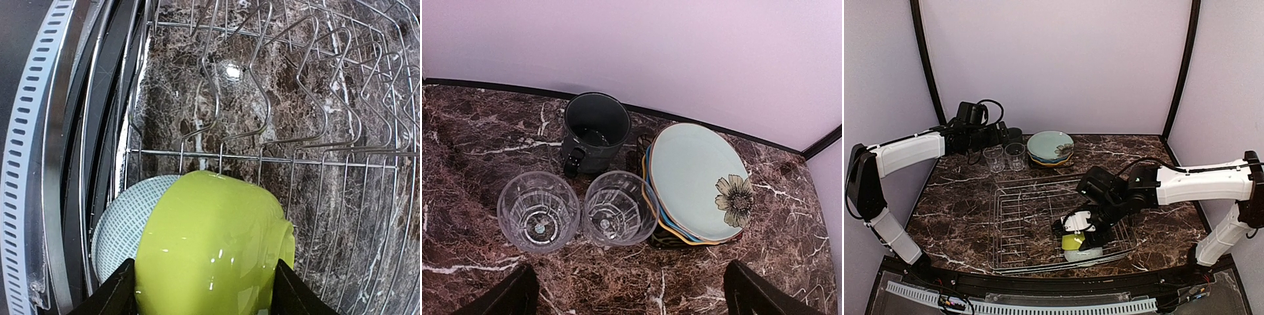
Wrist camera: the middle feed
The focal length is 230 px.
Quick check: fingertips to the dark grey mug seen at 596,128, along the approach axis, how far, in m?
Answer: 0.285
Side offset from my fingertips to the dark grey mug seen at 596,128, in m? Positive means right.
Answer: -0.053
